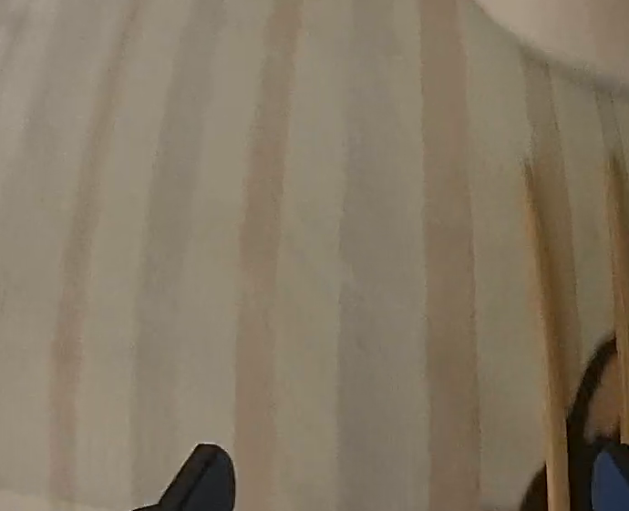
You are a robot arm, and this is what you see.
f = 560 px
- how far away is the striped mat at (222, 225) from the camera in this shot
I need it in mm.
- 199 mm
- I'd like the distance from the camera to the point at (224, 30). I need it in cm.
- 22.8 cm
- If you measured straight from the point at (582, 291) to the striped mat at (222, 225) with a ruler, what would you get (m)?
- 0.126 m
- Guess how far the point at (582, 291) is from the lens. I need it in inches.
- 6.4 in
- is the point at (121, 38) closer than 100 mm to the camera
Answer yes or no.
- no
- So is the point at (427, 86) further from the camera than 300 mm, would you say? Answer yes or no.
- no
